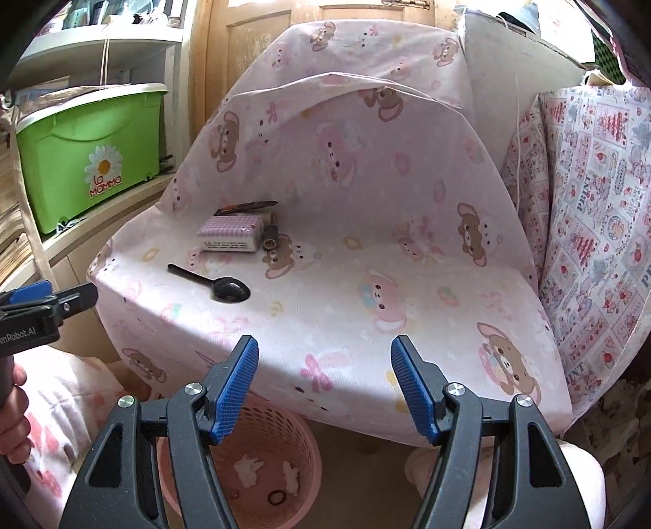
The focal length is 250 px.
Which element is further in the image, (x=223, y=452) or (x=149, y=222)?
(x=223, y=452)

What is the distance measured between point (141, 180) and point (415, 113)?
25.97 inches

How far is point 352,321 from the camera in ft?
0.660

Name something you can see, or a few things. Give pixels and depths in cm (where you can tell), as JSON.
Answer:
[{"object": "black plastic spoon", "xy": [211, 283], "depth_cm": 22.9}, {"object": "wooden door", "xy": [260, 49]}, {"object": "small dark roll", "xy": [271, 239], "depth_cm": 29.2}, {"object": "pink mesh basket", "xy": [300, 460]}, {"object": "patterned cushion", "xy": [590, 223]}, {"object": "purple checked box", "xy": [229, 234], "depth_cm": 26.6}]

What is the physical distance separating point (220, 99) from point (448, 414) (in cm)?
90.9

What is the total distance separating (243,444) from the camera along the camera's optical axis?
419 mm

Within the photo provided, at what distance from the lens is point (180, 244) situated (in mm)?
292

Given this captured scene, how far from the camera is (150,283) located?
0.223m

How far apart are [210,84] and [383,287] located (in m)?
0.845

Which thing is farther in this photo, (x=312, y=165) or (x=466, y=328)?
(x=312, y=165)

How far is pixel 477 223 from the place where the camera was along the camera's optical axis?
0.975ft

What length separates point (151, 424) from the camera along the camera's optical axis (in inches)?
2.22

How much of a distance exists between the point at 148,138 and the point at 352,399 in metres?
0.730

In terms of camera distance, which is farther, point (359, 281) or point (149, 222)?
point (149, 222)

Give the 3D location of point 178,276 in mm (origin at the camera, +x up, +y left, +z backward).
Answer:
(-3, 158, -235)

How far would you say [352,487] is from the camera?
1.230ft

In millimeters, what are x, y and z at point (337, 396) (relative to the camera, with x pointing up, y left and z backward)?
(-81, -8, -152)

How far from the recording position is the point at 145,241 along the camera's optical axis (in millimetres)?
291
